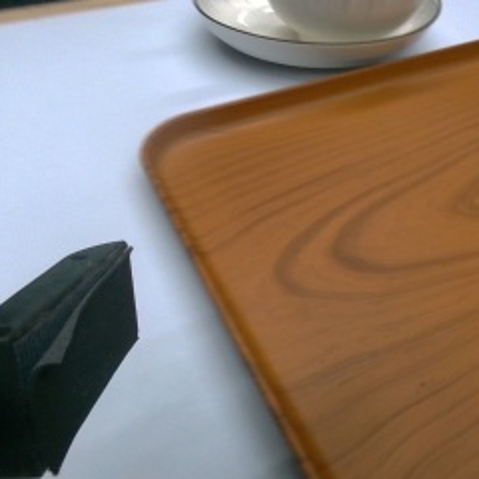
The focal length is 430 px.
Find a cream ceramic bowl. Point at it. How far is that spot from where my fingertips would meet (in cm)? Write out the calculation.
Where the fingertips would meet: pixel (324, 268), depth ≈ 11.4 cm
Cream ceramic bowl: pixel (336, 20), depth ≈ 25.9 cm
Ahead = object depth - fingertip depth = 25.9 - 11.4 = 14.5 cm
Right of the fingertips ≈ 2.0 cm
Down from the fingertips ≈ -13.9 cm
Straight-line distance = sqrt(ahead^2 + right^2 + down^2) = sqrt(14.5^2 + 2.0^2 + (-13.9)^2) = 20.2 cm
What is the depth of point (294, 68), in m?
0.300
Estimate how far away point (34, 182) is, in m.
0.209
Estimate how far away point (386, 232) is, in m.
0.192
